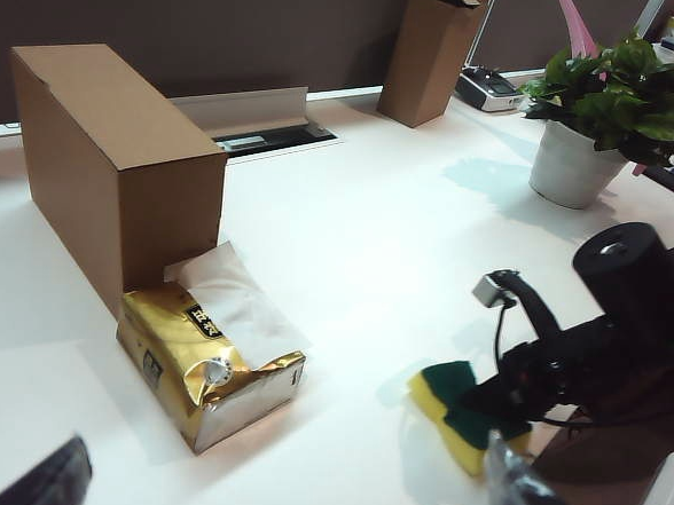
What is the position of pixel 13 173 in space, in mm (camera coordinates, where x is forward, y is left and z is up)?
(623, 386, 94)

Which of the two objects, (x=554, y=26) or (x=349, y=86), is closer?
(x=349, y=86)

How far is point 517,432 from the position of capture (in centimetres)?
45.8

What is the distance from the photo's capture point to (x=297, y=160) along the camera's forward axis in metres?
0.83

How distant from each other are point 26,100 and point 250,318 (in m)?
0.30

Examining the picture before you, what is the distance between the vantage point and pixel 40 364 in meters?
0.43

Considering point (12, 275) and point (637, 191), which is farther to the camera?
point (637, 191)

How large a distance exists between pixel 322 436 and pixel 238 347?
10.8 cm

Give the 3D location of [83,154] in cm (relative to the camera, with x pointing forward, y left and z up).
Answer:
(41.8, 20.3, 7.9)

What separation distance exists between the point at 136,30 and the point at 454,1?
22.70 inches

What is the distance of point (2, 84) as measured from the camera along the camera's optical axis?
63.2 cm

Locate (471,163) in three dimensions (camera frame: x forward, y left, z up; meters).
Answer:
(1.003, -0.260, 0.173)

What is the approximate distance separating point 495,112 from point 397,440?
3.399ft

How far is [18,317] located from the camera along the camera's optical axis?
46.2cm

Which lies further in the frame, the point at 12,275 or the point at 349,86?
the point at 349,86

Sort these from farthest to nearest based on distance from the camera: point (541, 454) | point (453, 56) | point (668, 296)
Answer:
1. point (453, 56)
2. point (541, 454)
3. point (668, 296)

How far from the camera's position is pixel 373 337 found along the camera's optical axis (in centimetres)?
55.3

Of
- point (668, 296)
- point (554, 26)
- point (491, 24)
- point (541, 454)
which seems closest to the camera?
point (668, 296)

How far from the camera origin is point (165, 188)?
408 millimetres

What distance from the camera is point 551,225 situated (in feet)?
2.86

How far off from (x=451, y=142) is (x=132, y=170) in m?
0.80

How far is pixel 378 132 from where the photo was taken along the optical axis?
3.317 ft

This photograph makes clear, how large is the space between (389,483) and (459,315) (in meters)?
0.25
